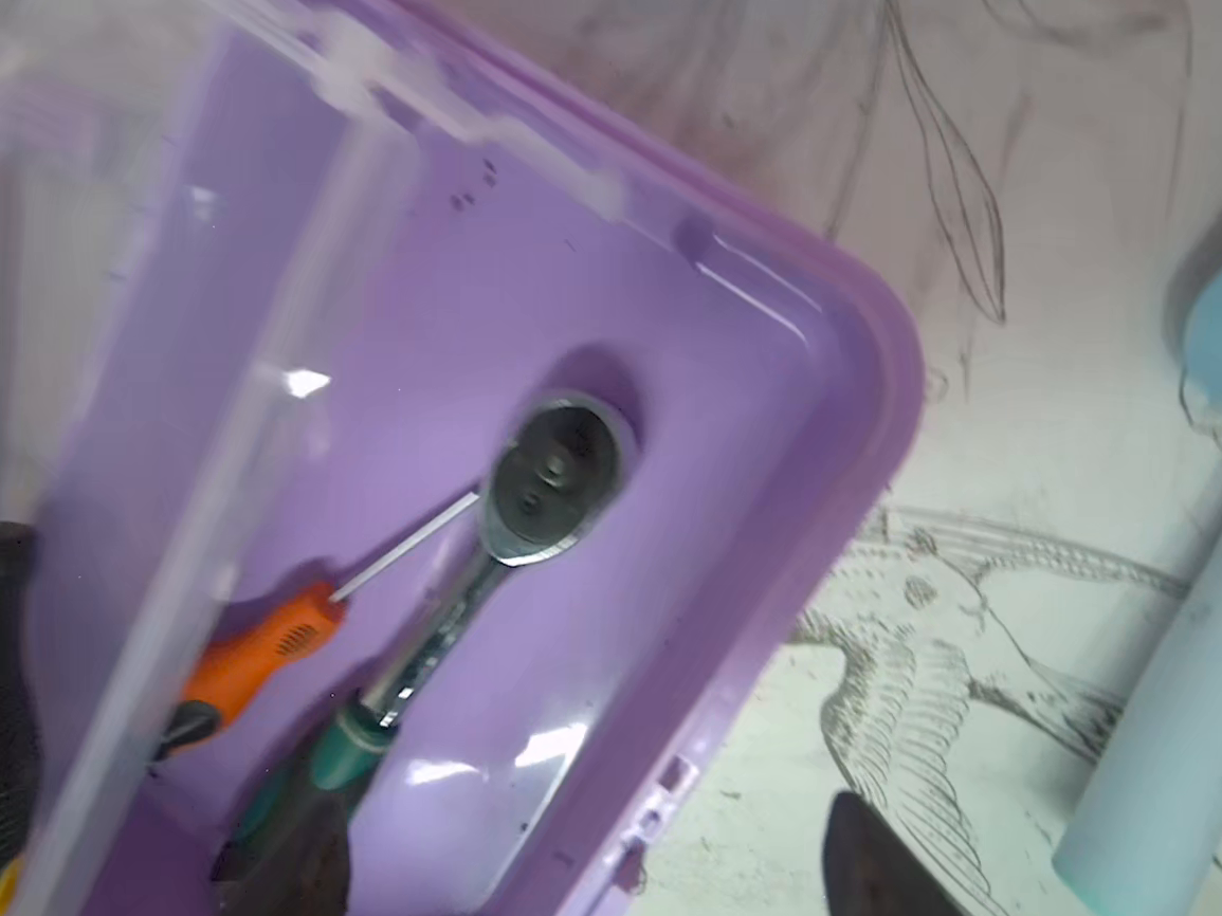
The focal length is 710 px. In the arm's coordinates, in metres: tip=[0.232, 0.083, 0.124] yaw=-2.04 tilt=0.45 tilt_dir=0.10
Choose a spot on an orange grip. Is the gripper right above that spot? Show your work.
Orange grip: at (244, 660)
Going straight down, the gripper lands at: (691, 585)
Offset right in the image ≈ -0.144 m
Offset up in the image ≈ -0.032 m
Image right, in the arm's axes = (cos(yaw), sin(yaw)) = (cos(-2.04), sin(-2.04)) = (-0.452, -0.892)
Image up, in the arm's axes = (-sin(yaw), cos(yaw)) = (0.892, -0.452)
Move = offset right × image right + offset up × image up = -0.144 × (-0.452, -0.892) + (-0.032) × (0.892, -0.452) = (0.037, 0.143) m
Goal = tip + move = (0.232, 0.083) + (0.037, 0.143) = (0.269, 0.226) m
Distance to move = √(0.037² + 0.143²) = 0.148 m
Lined up (within 0.02 m)? 0.148 ≥ 0.02, so no
